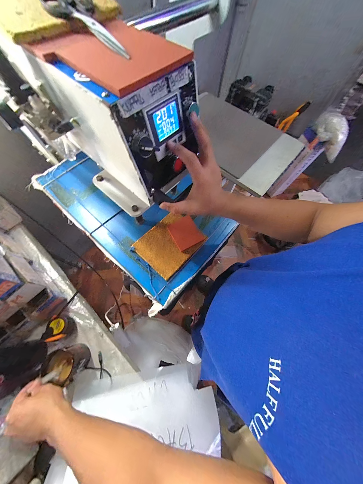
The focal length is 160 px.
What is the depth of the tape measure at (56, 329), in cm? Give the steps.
Edges: (40, 339), (76, 326)
Physical size ≈ 12.1 cm
Size in pixels = √((76 - 40)² + (339 - 326)²) = 38 px
Distance = focal length × physical size / size in pixels = 160 × 12.1 / 38 = 50.9 cm
